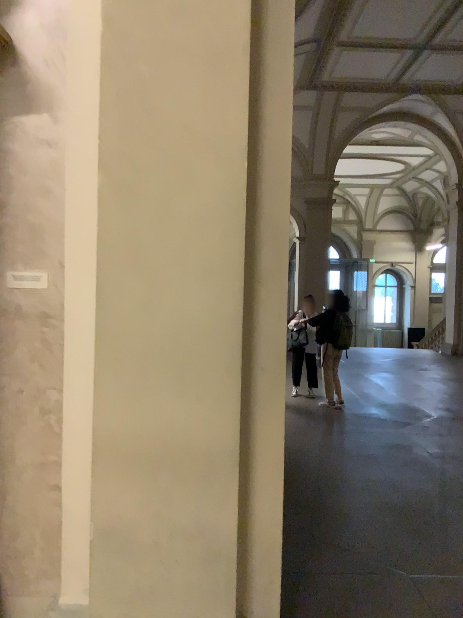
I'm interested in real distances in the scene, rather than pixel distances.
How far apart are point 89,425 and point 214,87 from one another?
4.56 feet

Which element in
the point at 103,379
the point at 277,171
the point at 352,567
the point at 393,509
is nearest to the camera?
the point at 103,379

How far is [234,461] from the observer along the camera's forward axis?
74.8 inches

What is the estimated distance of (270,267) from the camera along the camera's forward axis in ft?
6.76

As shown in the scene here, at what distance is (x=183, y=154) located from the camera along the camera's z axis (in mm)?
1869

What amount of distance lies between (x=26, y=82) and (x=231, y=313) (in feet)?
4.50

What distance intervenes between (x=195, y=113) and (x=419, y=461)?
4.18 metres

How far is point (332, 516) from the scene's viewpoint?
3.58 m

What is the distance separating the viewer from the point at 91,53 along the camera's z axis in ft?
6.62

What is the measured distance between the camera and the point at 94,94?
1.96 meters

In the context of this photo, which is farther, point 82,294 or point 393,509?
point 393,509

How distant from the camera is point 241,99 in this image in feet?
6.12

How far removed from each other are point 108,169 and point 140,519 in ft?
4.23

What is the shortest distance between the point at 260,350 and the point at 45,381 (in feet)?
3.15

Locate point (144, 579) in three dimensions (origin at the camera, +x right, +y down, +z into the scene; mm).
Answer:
(-326, 1010, 1905)

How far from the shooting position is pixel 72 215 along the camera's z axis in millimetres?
2125

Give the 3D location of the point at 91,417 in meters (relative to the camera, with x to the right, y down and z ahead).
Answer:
(-0.55, 0.43, 2.01)

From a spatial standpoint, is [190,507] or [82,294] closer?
[190,507]

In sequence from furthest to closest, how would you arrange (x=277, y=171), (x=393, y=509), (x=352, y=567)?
(x=393, y=509), (x=352, y=567), (x=277, y=171)

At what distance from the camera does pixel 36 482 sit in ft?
7.43

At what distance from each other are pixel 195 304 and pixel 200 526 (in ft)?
2.71

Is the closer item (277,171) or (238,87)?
(238,87)

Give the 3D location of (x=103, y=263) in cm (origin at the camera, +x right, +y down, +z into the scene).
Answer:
(-46, -16, 185)
